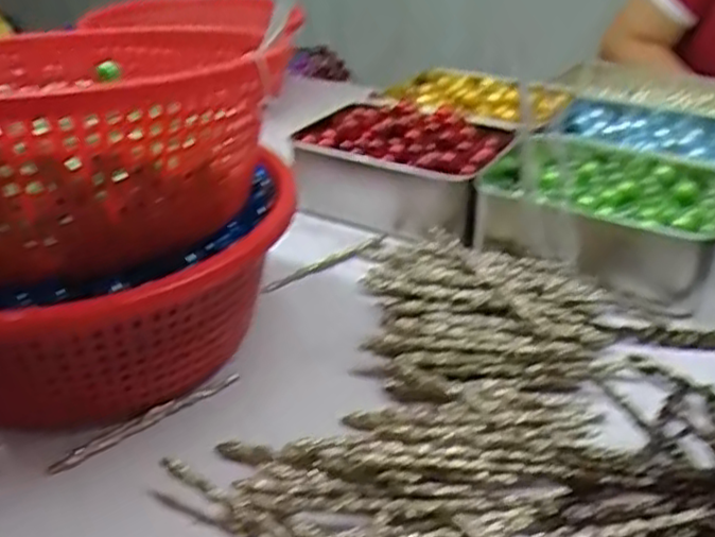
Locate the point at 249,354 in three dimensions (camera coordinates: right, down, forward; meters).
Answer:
(-0.093, 0.075, 0.637)

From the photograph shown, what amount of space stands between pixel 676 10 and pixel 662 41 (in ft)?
0.153

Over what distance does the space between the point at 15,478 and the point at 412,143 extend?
1.686 feet

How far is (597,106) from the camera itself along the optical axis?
96.4 centimetres

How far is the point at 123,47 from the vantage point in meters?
0.728

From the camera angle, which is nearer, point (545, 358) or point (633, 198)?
point (545, 358)

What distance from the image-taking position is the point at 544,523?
464 mm

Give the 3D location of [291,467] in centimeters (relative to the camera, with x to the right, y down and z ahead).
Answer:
(-4.5, 13.4, 49.6)

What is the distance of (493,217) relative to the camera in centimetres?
73.1

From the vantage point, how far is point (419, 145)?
815mm

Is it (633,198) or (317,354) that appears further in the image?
(633,198)

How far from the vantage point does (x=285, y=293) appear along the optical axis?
714 mm

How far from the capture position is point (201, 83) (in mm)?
456

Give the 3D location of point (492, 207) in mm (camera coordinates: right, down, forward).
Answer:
(133, -60, 729)

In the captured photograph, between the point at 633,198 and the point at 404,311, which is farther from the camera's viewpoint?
the point at 633,198

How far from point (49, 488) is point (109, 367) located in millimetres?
92

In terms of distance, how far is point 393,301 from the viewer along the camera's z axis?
2.011 ft

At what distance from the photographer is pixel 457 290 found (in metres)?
0.619

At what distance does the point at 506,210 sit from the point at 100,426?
416 mm

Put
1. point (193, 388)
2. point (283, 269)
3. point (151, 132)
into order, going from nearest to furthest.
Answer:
point (151, 132), point (193, 388), point (283, 269)

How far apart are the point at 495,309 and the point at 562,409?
0.310 feet

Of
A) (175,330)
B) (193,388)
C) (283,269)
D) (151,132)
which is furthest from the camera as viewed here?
(283,269)

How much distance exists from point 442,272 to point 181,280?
24.1 centimetres
